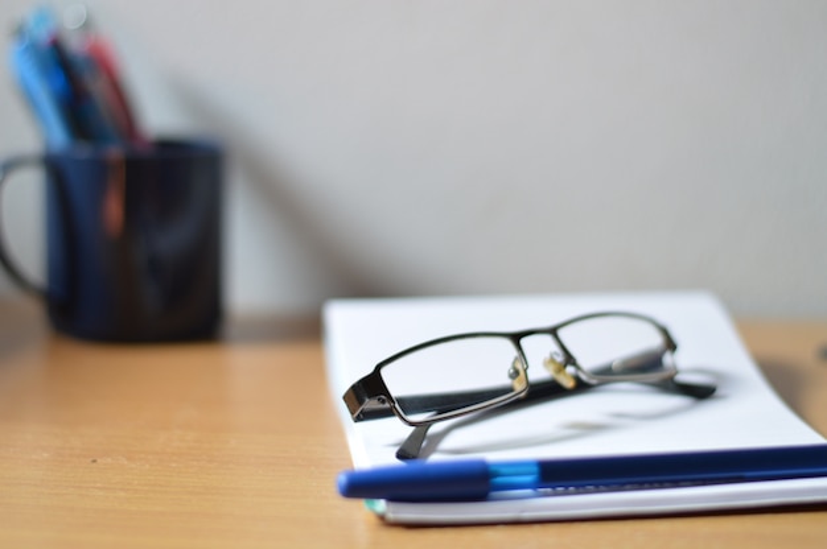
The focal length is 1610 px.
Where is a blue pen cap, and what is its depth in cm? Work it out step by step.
Pixel: (419, 482)
Edge pixels: (337, 483), (488, 479)
Apparent span = √((488 - 337)² + (483 - 479)²) = 151 px
Actual span ≈ 4.8 cm
Depth = focal length × actual span / apparent span = 1610 × 4.8 / 151 = 51.2 cm
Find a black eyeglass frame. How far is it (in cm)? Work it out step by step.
Pixel: (386, 404)
Edge pixels: (344, 396), (677, 349)
Apparent span = √((677 - 344)² + (396 - 349)²) = 336 px
Actual span ≈ 11.8 cm
Depth = focal length × actual span / apparent span = 1610 × 11.8 / 336 = 56.5 cm
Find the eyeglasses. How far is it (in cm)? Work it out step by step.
Pixel: (507, 368)
Edge pixels: (344, 397), (677, 345)
Apparent span = √((677 - 344)² + (397 - 345)²) = 337 px
Actual span ≈ 13.3 cm
Depth = focal length × actual span / apparent span = 1610 × 13.3 / 337 = 63.5 cm
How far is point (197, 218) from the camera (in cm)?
71.6
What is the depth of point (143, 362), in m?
0.693
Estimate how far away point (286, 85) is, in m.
0.764
